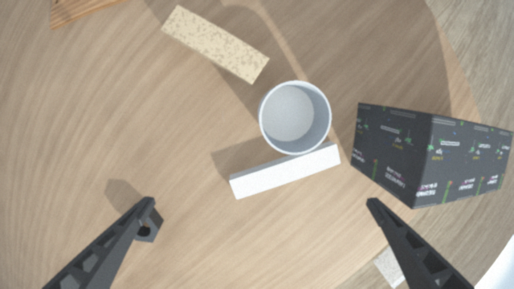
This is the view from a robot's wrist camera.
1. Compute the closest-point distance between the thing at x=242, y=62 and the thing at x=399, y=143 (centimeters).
8.7
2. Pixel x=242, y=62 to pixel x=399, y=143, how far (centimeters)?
11.4
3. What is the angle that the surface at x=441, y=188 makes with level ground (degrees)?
0
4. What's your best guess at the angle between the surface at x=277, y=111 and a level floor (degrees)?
0
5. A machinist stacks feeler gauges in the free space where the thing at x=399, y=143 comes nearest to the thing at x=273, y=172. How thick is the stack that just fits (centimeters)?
1.7
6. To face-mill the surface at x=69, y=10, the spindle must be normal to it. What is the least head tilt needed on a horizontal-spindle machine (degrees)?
90
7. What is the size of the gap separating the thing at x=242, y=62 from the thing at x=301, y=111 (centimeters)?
1.2
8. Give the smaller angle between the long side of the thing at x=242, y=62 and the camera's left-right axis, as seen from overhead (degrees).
33
